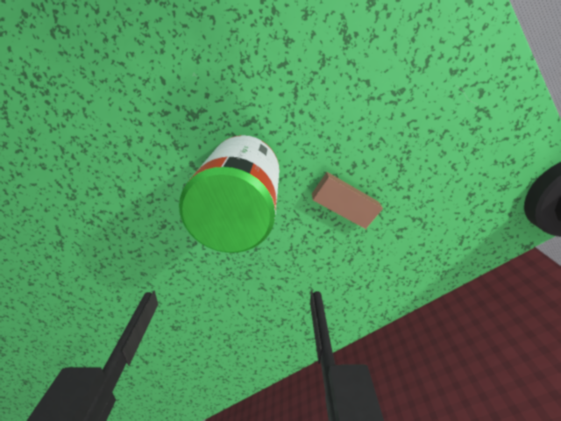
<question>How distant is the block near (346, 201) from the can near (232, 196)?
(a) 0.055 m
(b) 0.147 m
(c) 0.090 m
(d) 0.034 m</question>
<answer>b</answer>
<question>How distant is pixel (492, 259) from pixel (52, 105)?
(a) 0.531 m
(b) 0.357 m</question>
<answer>a</answer>
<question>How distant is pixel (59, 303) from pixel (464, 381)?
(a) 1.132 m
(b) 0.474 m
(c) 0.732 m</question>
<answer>c</answer>
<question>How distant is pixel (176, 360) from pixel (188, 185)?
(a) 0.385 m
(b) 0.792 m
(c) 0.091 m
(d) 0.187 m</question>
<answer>a</answer>
